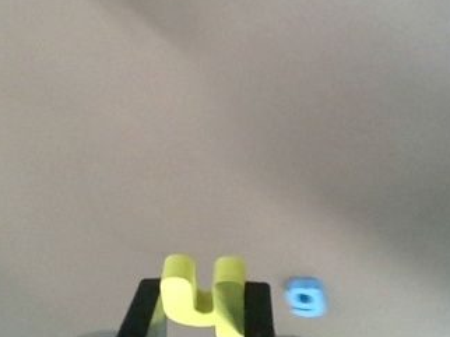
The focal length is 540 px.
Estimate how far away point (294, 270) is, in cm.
36.2
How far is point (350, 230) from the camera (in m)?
0.328
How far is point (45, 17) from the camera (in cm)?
27.5
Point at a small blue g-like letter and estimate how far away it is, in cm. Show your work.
Position in the image: (306, 297)
Edge pixels: (285, 297), (326, 297)
Apparent size = 326 - 285 = 41 px
Actual size ~ 2.7 cm
Distance from the camera = focal length * actual size / apparent size = 540 * 2.7 / 41 = 35.6 cm
